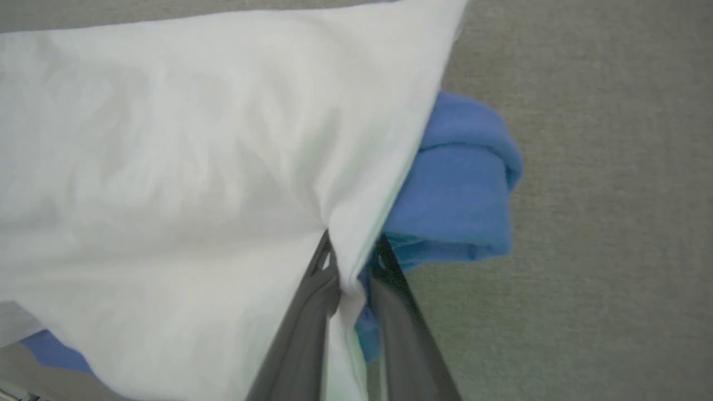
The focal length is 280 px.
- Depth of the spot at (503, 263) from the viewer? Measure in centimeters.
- around 11.6 centimeters
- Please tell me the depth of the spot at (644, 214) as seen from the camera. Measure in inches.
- around 4.3 inches
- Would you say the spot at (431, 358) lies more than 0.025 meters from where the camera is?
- yes
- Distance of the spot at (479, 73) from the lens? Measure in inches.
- around 5.2 inches
